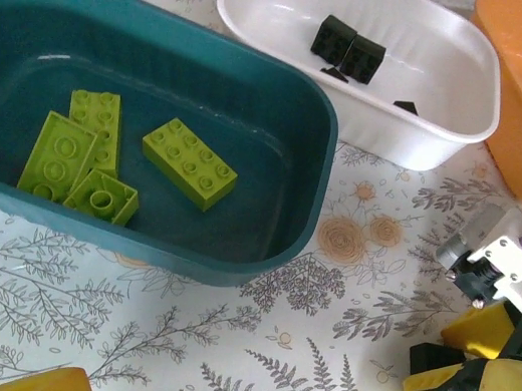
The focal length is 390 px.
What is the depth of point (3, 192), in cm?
18.4
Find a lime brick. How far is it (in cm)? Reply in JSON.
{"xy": [100, 196], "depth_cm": 24.1}
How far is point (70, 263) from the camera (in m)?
0.244
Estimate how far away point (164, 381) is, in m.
0.231
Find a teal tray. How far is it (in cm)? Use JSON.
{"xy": [23, 52], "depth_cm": 27.8}
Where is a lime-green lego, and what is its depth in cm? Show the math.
Position in the image: (206, 179)
Endpoints: (155, 130), (223, 195)
Size in the image = sqrt((223 - 155)**2 + (195 - 130)**2) = 94 px
Real size ~ 6.5 cm
Depth = focal length * real size / size in the image = 390 * 6.5 / 94 = 27.0 cm
